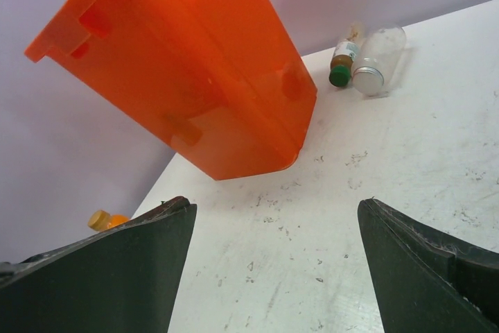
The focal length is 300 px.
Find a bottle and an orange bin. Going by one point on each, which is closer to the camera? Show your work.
Bottle: at (375, 62), depth: about 50.7 cm
Orange bin: at (192, 62), depth: about 39.3 cm
Comparison: 39.3 < 50.7
Closer to the camera: orange bin
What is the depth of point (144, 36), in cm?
36.7
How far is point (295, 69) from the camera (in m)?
0.577
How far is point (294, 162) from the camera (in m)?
0.550
